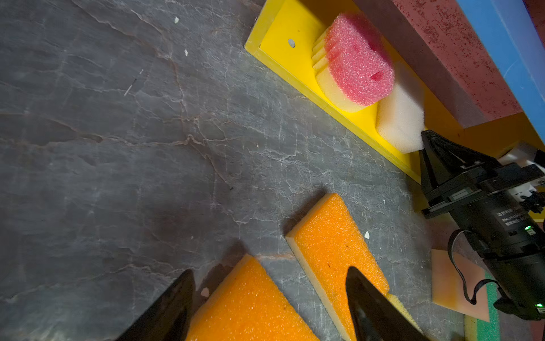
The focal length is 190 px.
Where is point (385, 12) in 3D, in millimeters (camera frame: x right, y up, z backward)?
(231, 295, -385)

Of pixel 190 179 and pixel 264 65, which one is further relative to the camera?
pixel 264 65

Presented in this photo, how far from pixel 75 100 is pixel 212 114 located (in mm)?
88

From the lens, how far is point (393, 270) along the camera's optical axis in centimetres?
24.6

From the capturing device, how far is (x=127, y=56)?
0.144 meters

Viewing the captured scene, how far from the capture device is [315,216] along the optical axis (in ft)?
0.590

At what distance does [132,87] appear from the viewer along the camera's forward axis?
0.467 ft

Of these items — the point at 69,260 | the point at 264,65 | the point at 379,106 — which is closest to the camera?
the point at 69,260

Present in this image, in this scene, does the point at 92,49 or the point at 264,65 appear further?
the point at 264,65

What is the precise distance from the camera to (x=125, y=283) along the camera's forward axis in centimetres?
12.0

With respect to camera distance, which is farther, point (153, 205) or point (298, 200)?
point (298, 200)

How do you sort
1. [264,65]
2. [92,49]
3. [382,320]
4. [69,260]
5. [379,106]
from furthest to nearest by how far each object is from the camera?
[379,106] → [264,65] → [92,49] → [69,260] → [382,320]

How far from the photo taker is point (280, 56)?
0.204 meters

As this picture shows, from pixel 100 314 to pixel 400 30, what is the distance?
58.5cm

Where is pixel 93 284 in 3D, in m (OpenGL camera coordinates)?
(-0.105, -0.063, -0.113)

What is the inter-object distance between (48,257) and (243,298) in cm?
11.4

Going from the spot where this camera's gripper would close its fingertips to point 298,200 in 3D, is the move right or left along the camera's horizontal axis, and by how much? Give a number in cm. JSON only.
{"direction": "right", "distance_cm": 2.9}

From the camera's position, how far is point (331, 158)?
0.229 meters

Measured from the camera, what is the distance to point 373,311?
0.230 feet

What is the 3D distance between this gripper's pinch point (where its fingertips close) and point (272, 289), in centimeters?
6.1

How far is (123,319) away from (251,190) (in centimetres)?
11.3

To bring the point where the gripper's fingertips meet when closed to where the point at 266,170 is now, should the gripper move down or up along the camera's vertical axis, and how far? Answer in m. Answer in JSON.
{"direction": "up", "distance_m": 0.050}

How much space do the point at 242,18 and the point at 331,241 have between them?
9.14 inches

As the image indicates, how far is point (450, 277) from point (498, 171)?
0.151 meters

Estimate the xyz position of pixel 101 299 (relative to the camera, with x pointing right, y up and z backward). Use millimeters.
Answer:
(-100, -72, -113)

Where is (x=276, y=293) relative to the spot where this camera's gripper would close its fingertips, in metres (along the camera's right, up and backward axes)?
(0.005, -0.037, -0.052)

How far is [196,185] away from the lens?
151 millimetres
